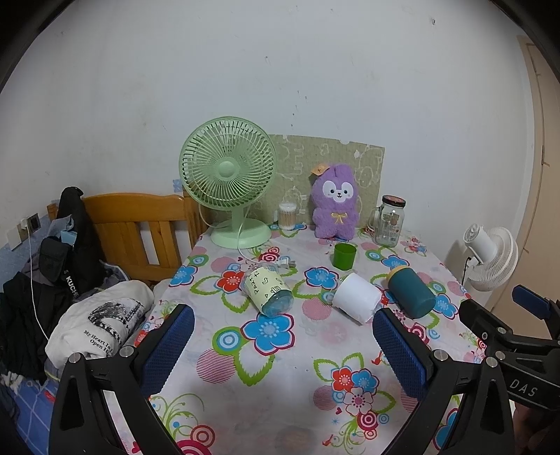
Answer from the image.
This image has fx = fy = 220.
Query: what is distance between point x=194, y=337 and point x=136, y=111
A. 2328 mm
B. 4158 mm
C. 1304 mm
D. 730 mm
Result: D
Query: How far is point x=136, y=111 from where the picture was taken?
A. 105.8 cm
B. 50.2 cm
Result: B
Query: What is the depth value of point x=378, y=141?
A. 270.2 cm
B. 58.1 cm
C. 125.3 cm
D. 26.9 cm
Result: B
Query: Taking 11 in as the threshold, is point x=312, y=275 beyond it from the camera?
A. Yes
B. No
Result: A
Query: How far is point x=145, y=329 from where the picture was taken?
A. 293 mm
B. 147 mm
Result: A
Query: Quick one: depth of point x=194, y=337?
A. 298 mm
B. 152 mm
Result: A
